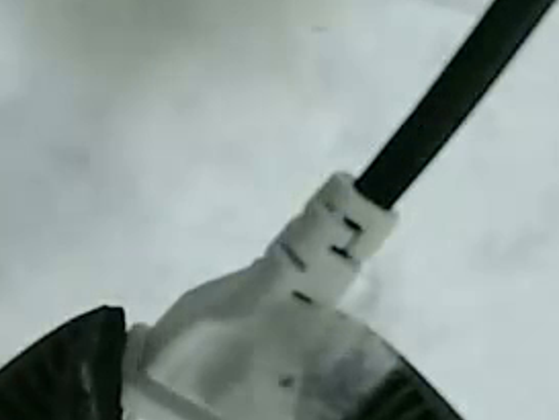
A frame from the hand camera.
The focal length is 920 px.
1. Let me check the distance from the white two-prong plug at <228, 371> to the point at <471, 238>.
Straight line: 6.6 cm.
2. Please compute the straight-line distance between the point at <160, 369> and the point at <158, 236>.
That's roughly 4.9 cm.
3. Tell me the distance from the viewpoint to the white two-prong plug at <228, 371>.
Roughly 11.6 cm.
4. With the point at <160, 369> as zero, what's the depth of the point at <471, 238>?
By about 4.7 cm.
